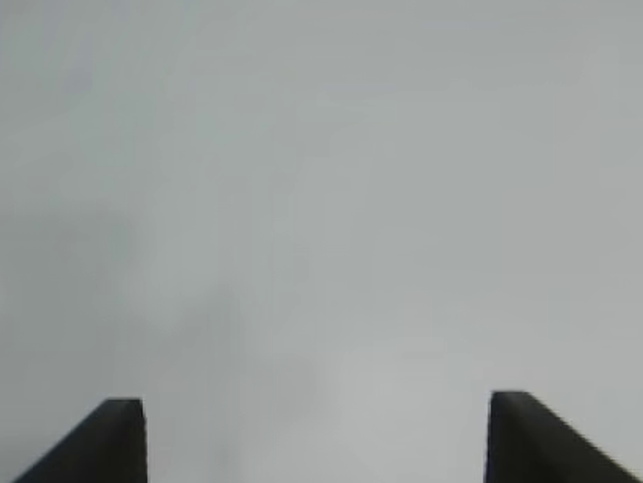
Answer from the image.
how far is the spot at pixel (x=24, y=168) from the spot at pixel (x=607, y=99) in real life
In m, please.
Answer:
0.333 m
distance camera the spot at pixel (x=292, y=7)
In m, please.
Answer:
0.507 m
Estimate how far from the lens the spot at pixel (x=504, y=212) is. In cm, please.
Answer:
41.6 cm
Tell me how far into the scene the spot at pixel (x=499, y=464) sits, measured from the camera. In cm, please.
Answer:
11.2 cm
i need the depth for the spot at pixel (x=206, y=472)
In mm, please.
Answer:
342 mm
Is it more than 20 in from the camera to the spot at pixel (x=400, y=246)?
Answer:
No
